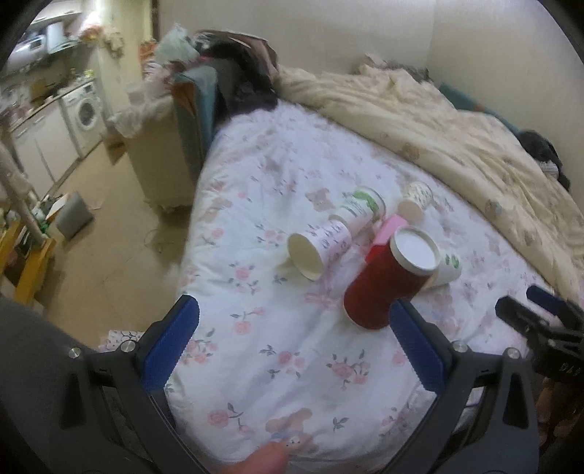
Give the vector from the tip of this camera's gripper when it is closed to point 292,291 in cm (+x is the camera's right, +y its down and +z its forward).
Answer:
(-0.1, 4.2, 16.4)

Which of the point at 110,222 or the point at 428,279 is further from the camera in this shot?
the point at 110,222

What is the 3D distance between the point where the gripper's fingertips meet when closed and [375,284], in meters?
0.13

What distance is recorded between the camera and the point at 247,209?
38.4 cm

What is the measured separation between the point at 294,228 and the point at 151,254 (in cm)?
81.8

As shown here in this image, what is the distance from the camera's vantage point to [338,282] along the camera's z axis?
1.029 ft

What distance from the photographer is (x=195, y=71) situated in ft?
1.35

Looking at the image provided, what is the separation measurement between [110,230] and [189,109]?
0.96m

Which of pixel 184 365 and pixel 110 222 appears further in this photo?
pixel 110 222

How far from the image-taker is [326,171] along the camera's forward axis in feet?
1.63

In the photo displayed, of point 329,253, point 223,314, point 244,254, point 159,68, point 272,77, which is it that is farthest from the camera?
point 272,77

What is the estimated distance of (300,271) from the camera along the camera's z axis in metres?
0.32

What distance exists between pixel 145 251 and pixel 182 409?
0.92m

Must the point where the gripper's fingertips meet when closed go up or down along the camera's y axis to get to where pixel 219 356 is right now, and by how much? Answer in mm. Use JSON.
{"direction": "down", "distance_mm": 97}

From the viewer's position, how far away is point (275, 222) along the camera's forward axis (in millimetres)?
384

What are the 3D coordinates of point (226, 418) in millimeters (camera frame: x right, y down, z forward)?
(-68, 185, 161)

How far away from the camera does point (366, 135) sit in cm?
63.5

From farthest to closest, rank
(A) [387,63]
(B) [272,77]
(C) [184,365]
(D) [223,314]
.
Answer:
(A) [387,63], (B) [272,77], (D) [223,314], (C) [184,365]

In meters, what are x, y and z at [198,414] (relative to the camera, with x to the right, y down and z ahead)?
(-0.096, 0.182, 0.156)

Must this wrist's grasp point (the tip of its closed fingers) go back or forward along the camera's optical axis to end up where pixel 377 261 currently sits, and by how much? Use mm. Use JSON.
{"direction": "forward", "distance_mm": 96}

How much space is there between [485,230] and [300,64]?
1.50m

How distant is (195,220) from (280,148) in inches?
11.60

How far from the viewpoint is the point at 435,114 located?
2.520 feet

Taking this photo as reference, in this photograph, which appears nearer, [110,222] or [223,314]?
[223,314]

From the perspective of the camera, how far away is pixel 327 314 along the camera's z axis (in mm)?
277

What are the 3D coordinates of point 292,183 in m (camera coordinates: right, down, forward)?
(-0.002, -0.104, 0.455)

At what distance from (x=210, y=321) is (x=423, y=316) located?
0.29m
